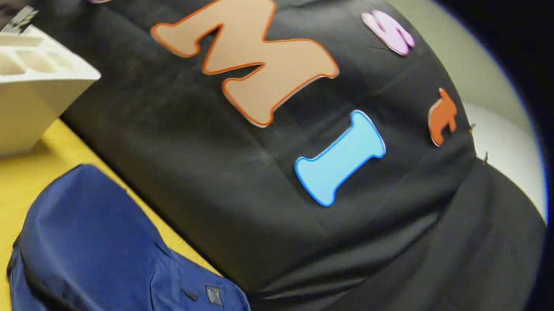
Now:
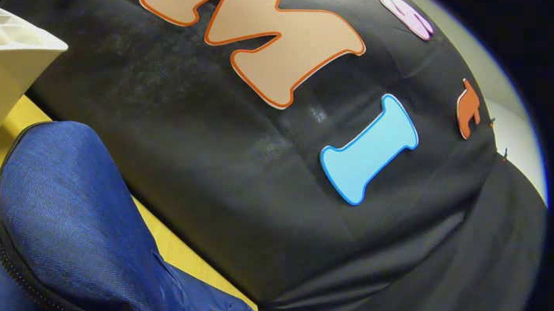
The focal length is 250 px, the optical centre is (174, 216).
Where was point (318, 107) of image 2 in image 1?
[294, 124]
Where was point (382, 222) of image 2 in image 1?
[353, 221]
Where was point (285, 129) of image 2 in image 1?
[266, 143]
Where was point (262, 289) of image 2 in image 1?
[250, 280]
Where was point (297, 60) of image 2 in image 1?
[277, 86]
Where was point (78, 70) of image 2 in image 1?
[96, 90]
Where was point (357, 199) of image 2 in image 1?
[329, 202]
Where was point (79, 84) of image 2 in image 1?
[96, 102]
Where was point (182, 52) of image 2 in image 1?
[184, 80]
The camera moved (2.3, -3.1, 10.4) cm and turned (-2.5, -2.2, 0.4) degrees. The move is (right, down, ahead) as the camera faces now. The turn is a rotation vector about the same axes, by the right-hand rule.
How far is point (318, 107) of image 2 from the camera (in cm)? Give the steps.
Same point in image 1: (294, 124)
Lens distortion: too large to triangulate
Depth by eye ≈ 37.9 cm
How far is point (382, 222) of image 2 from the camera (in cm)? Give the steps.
Same point in image 1: (353, 221)
Lens distortion: too large to triangulate
Depth by eye ≈ 47.1 cm
